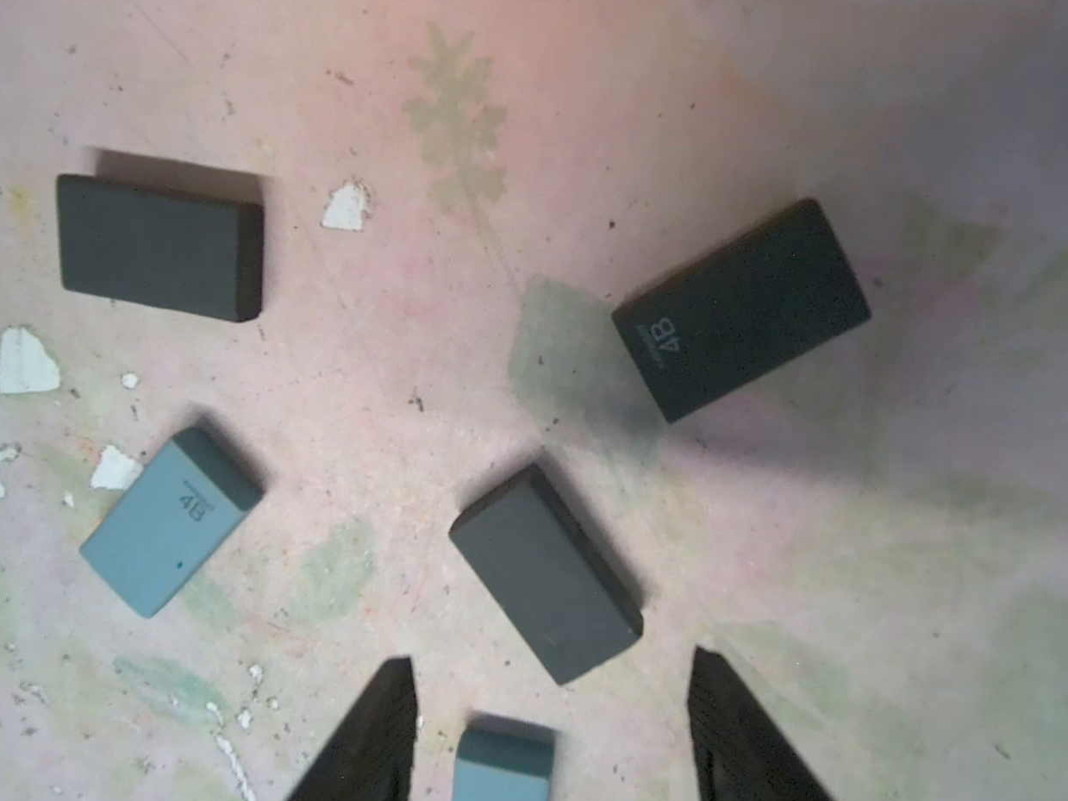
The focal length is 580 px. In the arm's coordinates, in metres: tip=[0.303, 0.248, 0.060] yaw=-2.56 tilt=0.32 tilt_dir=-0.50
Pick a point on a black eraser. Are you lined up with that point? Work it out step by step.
Black eraser: pixel (545, 585)
Where the gripper would land: (565, 554)
Offset right in the picture ≈ -0.005 m
Offset up in the picture ≈ -0.008 m
Picture right, in the arm's axes = (cos(yaw), sin(yaw)) = (cos(-2.56), sin(-2.56)) = (-0.836, -0.549)
Picture up, in the arm's axes = (-sin(yaw), cos(yaw)) = (0.549, -0.836)
Move = offset right × picture right + offset up × picture up = -0.005 × (-0.836, -0.549) + (-0.008) × (0.549, -0.836) = (0.000, 0.009) m
Target = tip + move = (0.303, 0.248) + (0.000, 0.009) = (0.303, 0.257) m
Length of the move = √(0.000² + 0.009²) = 0.009 m
Lined up (within 0.02 m)? 0.009 < 0.02, so yes
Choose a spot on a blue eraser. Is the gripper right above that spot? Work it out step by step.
Blue eraser: pixel (502, 784)
Where the gripper would land: (565, 554)
Offset right in the picture ≈ -0.016 m
Offset up in the picture ≈ -0.061 m
Picture right, in the arm's axes = (cos(yaw), sin(yaw)) = (cos(-2.56), sin(-2.56)) = (-0.836, -0.549)
Picture up, in the arm's axes = (-sin(yaw), cos(yaw)) = (0.549, -0.836)
Move = offset right × picture right + offset up × picture up = -0.016 × (-0.836, -0.549) + (-0.061) × (0.549, -0.836) = (-0.020, 0.060) m
Target = tip + move = (0.303, 0.248) + (-0.020, 0.060) = (0.283, 0.308) m
Length of the move = √((-0.020)² + 0.060²) = 0.063 m
Lined up (within 0.02 m)? 0.063 ≥ 0.02, so no
